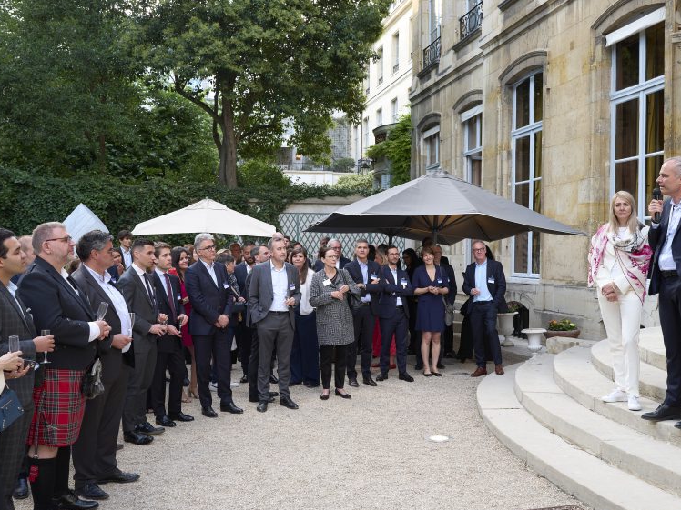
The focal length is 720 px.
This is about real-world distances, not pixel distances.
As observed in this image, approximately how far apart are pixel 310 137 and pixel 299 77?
2.49m

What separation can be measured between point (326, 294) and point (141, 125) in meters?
14.2

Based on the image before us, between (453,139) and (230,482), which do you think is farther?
(453,139)

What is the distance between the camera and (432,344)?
10.5 metres

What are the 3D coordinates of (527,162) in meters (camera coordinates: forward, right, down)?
(13.91, 3.55, -1.76)

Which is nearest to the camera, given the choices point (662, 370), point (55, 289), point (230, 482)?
point (55, 289)

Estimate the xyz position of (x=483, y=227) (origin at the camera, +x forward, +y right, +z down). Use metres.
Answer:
(11.62, 2.28, -0.43)

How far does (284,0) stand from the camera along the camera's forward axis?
17.9 m

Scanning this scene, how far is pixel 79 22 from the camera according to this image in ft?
65.8

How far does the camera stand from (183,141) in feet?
86.8

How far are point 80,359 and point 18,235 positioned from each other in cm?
1412

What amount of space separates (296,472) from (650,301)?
593 cm

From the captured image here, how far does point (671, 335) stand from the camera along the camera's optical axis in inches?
207

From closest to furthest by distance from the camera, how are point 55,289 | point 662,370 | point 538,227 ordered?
point 55,289
point 662,370
point 538,227

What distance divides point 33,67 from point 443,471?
638 inches

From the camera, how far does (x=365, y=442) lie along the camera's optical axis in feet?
21.4

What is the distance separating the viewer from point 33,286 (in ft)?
13.9

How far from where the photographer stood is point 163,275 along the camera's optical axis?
293 inches

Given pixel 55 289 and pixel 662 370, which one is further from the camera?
pixel 662 370

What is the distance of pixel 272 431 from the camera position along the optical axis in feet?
22.8

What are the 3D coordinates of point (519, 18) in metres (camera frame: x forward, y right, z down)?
(13.47, 3.26, -4.32)

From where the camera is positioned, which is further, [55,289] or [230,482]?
[230,482]

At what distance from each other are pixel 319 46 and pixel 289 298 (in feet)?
42.3
